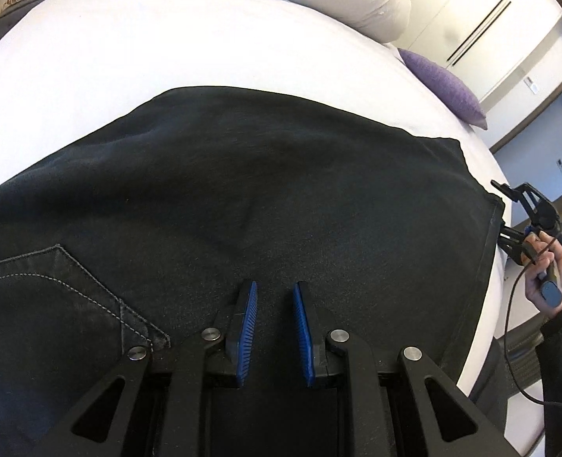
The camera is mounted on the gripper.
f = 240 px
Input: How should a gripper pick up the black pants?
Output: Pinch a folded edge or the waistband of the fabric gently and lift slowly so it doesn't slip.
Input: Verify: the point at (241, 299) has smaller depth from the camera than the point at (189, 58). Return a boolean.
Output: True
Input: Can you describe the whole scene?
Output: Dark denim pants are laid across a white-covered bed, with a pale cushion and a purple cushion along the far side. Dark gripper jaws with blue tips reach in from the bottom of the view. At the right edge, a person's hand holds another black tool with a cable, close to the end of the fabric.
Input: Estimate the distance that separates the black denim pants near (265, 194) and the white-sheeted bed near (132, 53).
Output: 7.5 inches.
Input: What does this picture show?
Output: A pair of black jeans lies on a white surface that looks like a bed, with gripper jaws in the foreground and a hand holding another device at the right.
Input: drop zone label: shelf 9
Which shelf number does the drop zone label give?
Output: The label gives shelf 9.
